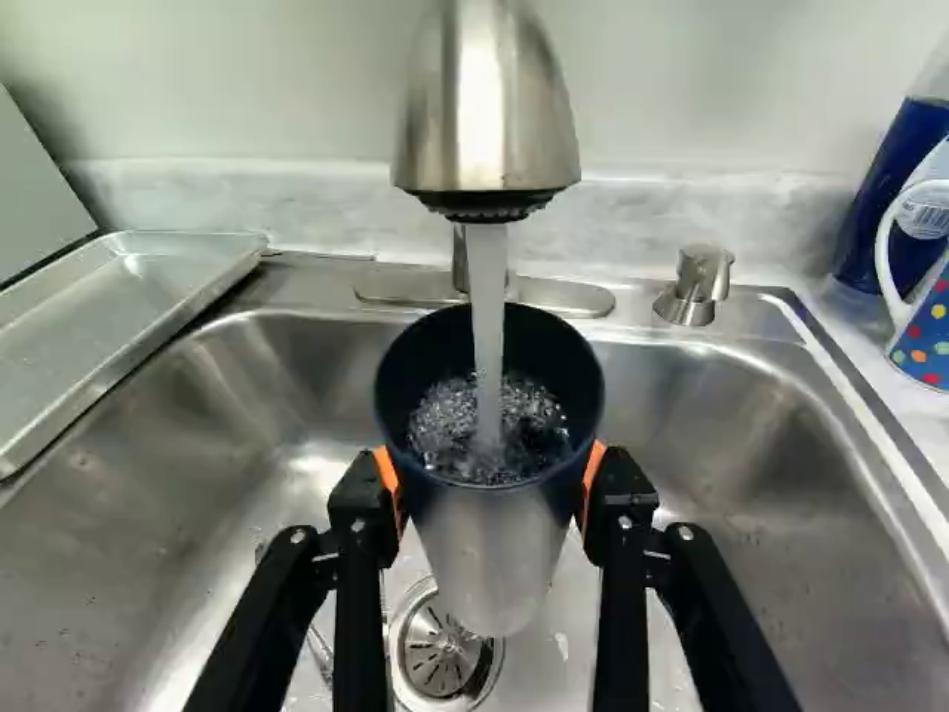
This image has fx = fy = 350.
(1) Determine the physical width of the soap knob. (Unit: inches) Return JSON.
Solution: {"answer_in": 1.8}
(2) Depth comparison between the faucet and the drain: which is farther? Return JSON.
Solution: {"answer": "drain"}
